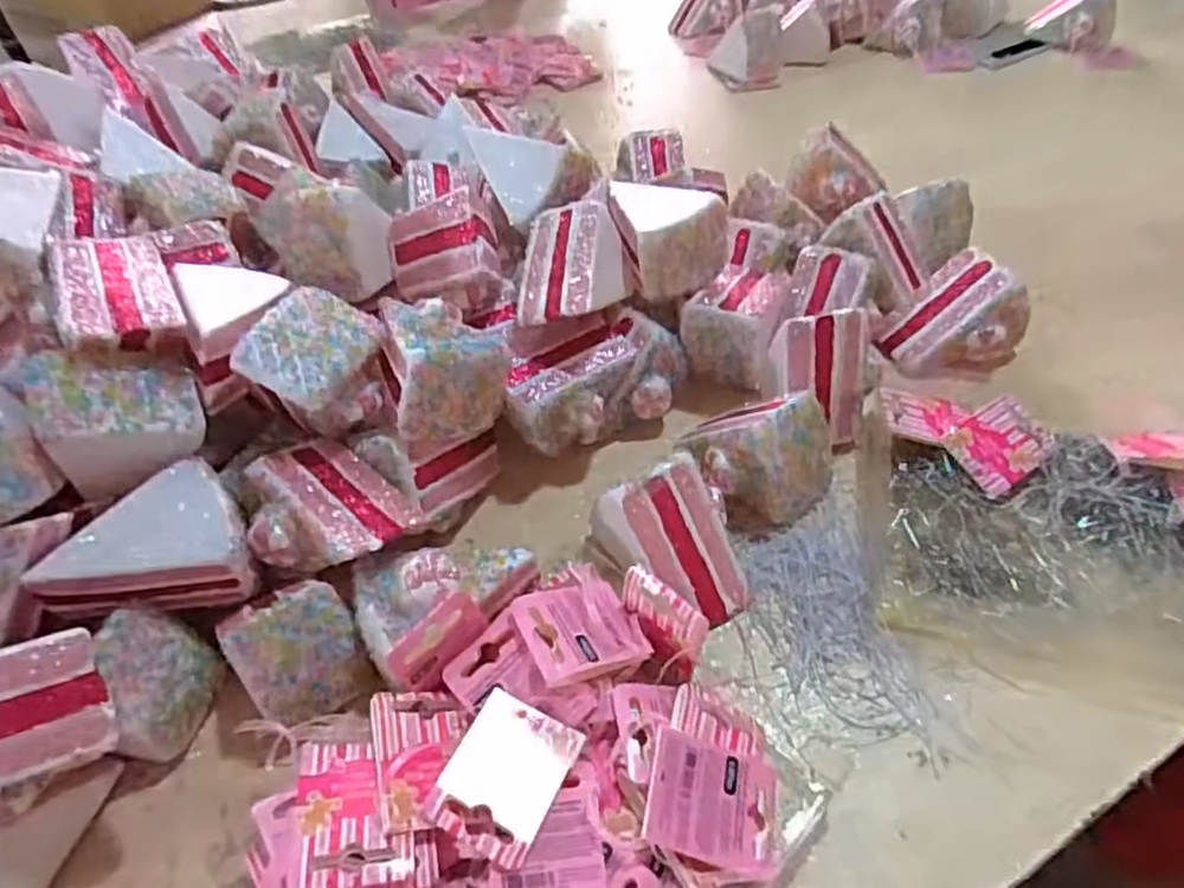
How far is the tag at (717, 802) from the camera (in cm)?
30.2
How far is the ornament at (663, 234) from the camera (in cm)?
47.7
